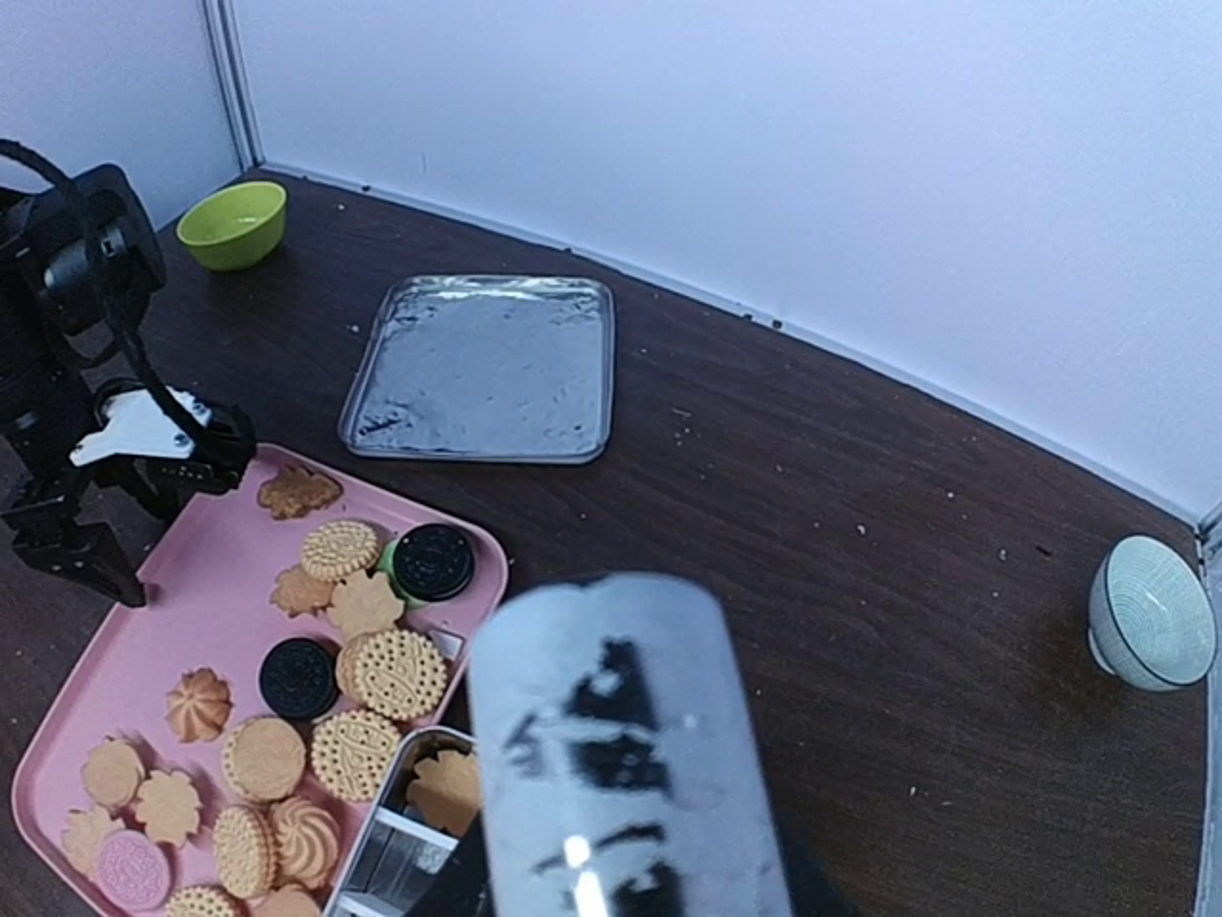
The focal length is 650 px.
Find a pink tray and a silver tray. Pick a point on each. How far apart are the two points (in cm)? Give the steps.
Pink tray: at (210, 574), depth ≈ 34.0 cm
Silver tray: at (482, 367), depth ≈ 46.7 cm
Gap across the image ≈ 20.4 cm
Depth gap = 46.7 − 34.0 = 12.7 cm
Distance = √(gap across the image² + depth gap²) = √(20.4² + 12.7²) = 24.0 cm
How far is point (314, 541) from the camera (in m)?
0.346
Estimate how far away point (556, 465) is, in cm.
41.9
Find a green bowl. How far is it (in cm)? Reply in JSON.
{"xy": [239, 239], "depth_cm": 48.9}
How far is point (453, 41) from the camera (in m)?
0.490
